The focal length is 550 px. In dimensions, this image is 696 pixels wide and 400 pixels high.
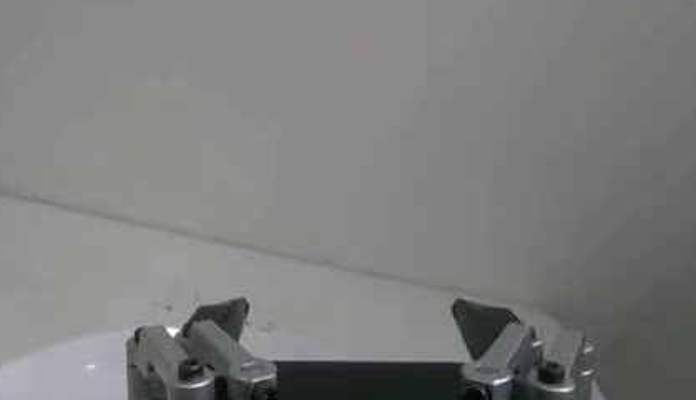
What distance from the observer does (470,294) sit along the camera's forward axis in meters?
0.592

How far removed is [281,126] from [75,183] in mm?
243

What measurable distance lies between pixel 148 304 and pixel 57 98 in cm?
26.4

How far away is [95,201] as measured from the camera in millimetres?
593

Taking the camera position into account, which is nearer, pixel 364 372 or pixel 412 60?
pixel 364 372

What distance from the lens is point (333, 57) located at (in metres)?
0.528

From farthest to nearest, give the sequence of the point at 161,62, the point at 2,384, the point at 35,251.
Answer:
1. the point at 161,62
2. the point at 35,251
3. the point at 2,384

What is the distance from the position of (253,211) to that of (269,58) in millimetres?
162

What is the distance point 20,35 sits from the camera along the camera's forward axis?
0.551 m

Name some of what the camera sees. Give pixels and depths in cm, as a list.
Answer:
- plate (4, 399): 29.8 cm

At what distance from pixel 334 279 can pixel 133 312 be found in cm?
20.6

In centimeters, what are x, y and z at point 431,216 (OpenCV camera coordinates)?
(8.5, 1.7, 57.0)

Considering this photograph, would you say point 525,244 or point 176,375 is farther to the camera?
point 525,244

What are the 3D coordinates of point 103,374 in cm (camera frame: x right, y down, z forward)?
(-15.5, 11.0, 34.1)

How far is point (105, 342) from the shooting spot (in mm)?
356

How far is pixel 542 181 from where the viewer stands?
550mm

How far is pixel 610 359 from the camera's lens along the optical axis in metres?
0.605

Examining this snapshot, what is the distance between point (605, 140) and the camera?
1.748ft
